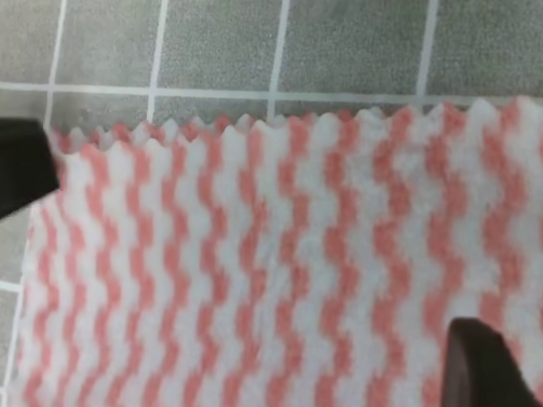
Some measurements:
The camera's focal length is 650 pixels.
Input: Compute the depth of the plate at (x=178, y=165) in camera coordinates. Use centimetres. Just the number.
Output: not found
